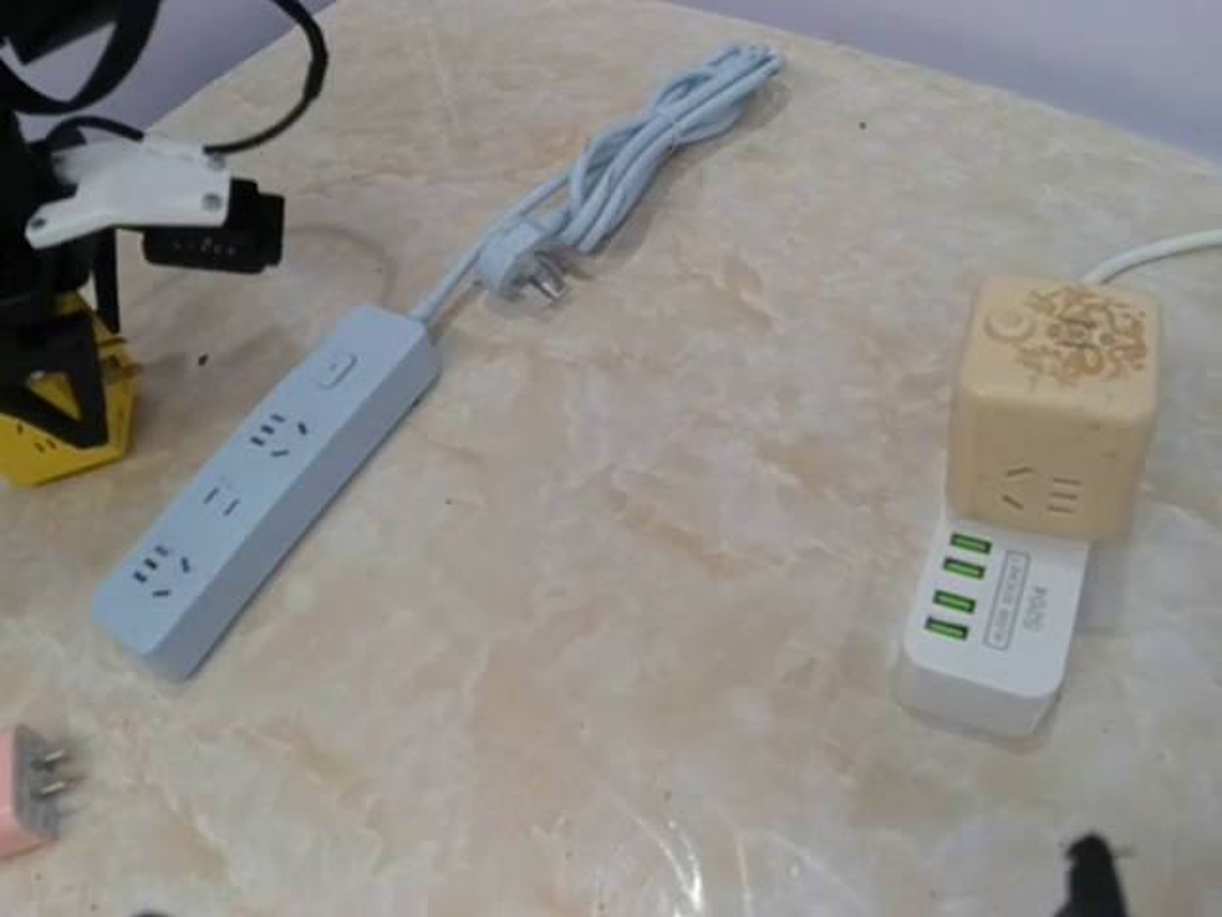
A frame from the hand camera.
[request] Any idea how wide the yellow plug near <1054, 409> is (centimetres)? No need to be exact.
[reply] 5 cm
